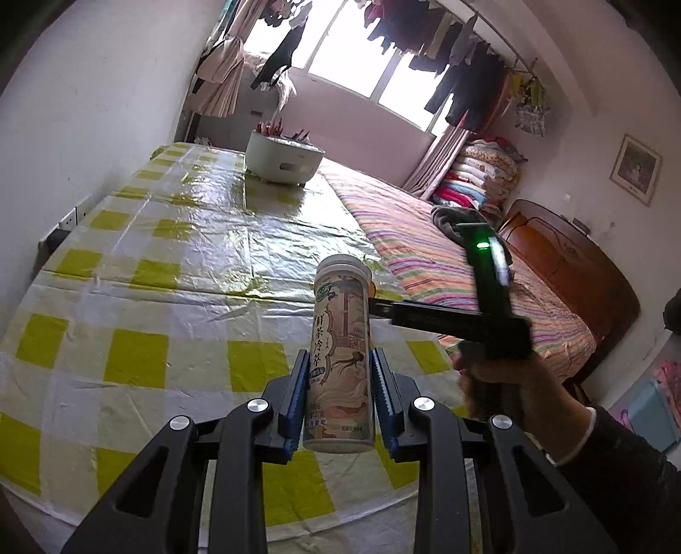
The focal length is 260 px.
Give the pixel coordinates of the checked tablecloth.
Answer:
(170, 264)

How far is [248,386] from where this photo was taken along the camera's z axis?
197 mm

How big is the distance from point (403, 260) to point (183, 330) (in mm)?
485

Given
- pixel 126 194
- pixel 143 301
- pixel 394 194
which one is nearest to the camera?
pixel 143 301

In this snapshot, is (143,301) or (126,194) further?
(126,194)

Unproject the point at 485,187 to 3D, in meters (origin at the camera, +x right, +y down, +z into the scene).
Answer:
(1.447, -1.011, 2.164)

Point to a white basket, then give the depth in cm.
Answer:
[283,158], 58.3 cm

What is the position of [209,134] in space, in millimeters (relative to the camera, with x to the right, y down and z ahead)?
(-965, -1144, 1503)

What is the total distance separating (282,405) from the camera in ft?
0.27

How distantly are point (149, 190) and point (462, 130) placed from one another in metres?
2.96

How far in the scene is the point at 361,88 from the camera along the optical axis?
6.681 feet

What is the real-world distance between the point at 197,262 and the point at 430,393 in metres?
0.32

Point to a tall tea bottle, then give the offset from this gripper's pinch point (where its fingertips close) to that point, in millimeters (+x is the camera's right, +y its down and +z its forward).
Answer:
(341, 341), offset (1, -12, -19)

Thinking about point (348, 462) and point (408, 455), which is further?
point (348, 462)

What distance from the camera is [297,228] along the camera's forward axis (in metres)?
0.47

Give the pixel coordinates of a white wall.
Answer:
[64, 128]

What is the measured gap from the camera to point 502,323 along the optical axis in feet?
0.57

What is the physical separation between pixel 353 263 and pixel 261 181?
0.58 m

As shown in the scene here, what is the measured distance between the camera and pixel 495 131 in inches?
93.73

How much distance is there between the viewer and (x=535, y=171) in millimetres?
1966

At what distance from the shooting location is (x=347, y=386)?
9.8 cm
